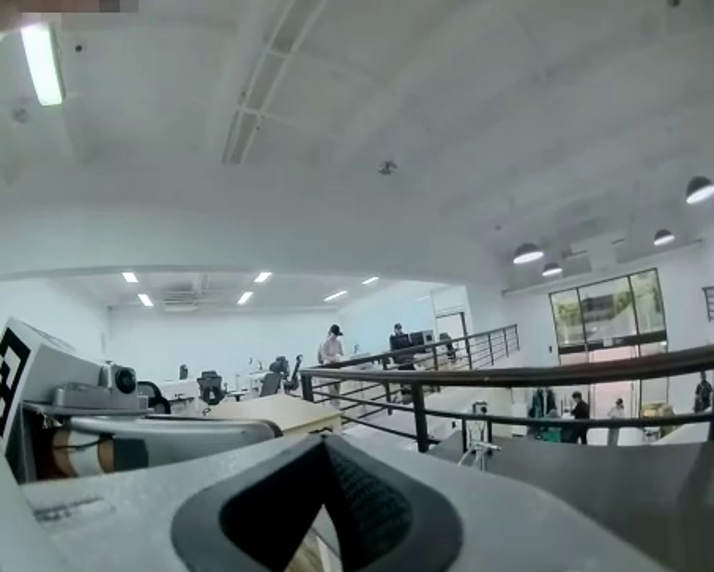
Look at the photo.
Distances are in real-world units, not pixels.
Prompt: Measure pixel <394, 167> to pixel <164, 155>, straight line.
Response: Roughly 2.34 metres

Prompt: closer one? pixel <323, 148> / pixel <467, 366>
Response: Pixel <323, 148>

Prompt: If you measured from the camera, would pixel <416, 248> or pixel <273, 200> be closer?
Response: Pixel <273, 200>

